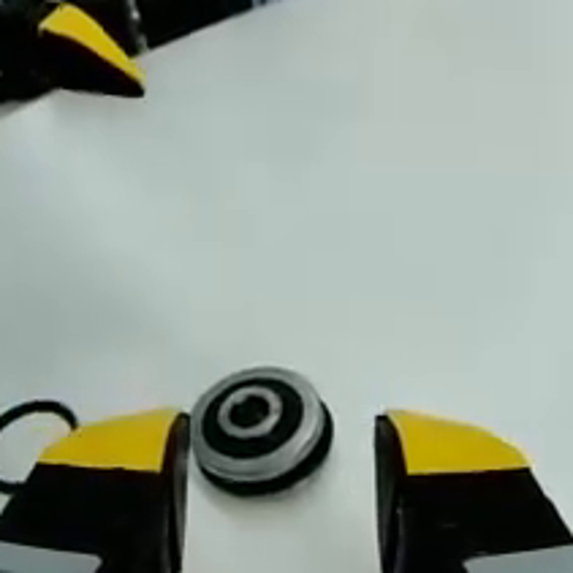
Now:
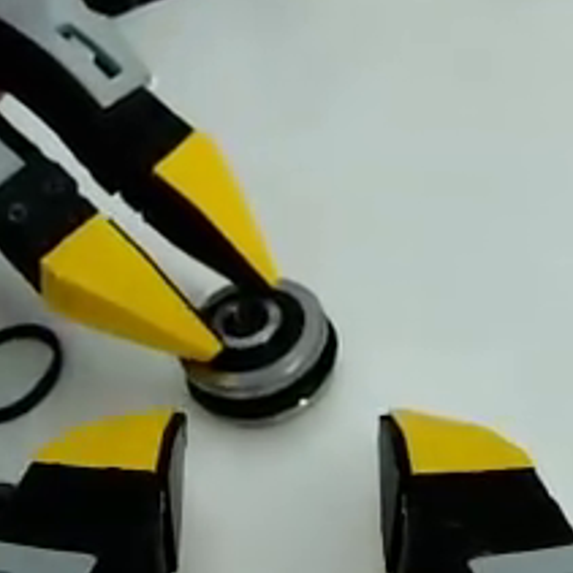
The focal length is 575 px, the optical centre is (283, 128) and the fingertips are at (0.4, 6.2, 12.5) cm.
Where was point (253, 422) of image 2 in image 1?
[255, 497]
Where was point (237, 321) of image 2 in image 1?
[241, 412]
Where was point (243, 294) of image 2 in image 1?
[246, 385]
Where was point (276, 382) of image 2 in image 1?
[276, 467]
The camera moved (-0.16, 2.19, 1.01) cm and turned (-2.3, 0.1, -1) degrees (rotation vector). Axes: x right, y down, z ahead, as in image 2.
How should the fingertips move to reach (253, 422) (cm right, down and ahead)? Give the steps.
Same point in image 1: (255, 497)
Lens distortion: too large to triangulate
Depth by eye ≈ 14.0 cm
Right of the camera ≈ -0.8 cm
Down from the camera ≈ 7.9 cm
Offset = (right, down, depth) - fingertips = (-0.8, 7.9, 14.0) - (0.4, 6.2, 12.5) = (-1.2, 1.7, 1.5) cm
Between the fingers? maybe
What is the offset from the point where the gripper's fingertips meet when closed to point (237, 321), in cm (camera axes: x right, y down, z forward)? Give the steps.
Same point in image 1: (241, 412)
Lens distortion: too large to triangulate
Depth by eye ≈ 14.9 cm
Right of the camera ≈ -1.2 cm
Down from the camera ≈ 5.2 cm
Offset = (right, down, depth) - fingertips = (-1.2, 5.2, 14.9) - (0.4, 6.2, 12.5) = (-1.6, -1.0, 2.4) cm
Between the fingers? no
